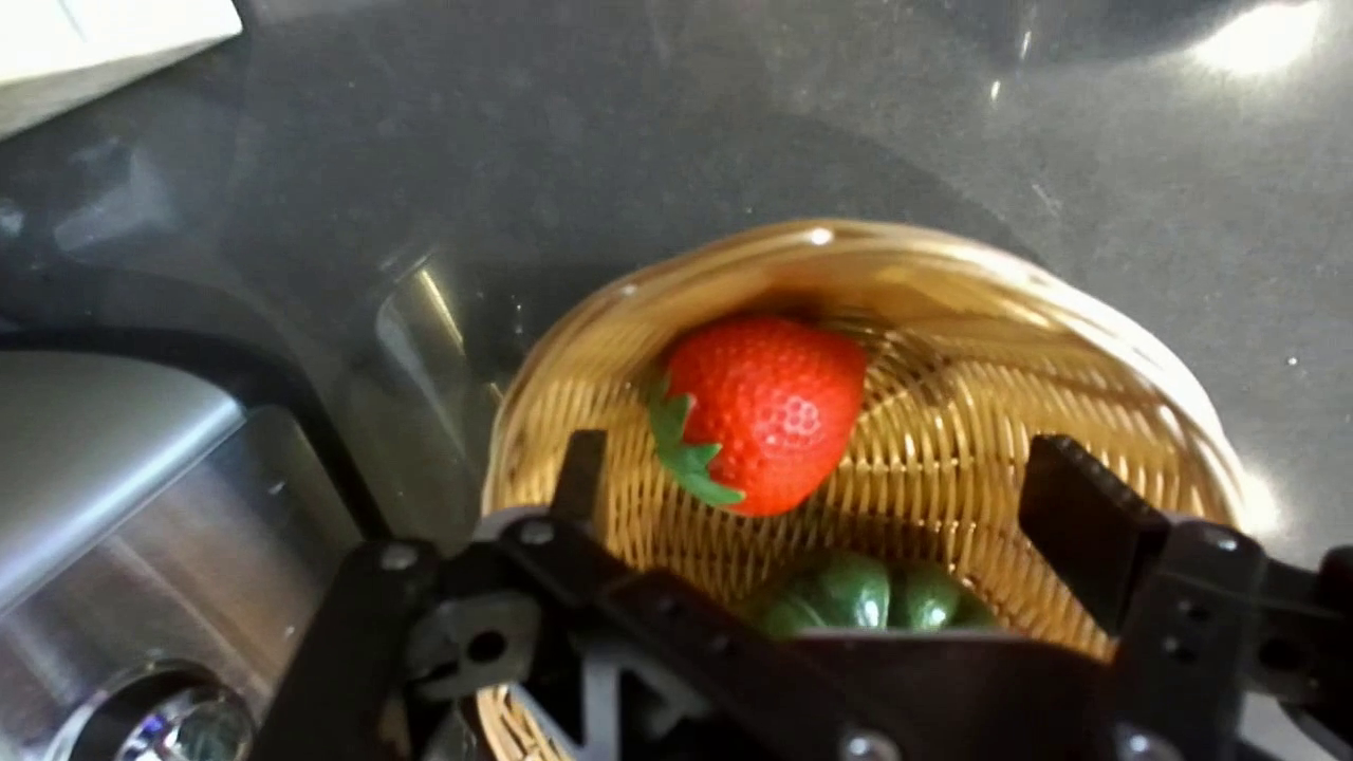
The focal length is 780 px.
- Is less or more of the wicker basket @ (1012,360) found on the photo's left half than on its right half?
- Less.
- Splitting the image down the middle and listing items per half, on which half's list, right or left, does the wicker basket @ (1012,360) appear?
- Right.
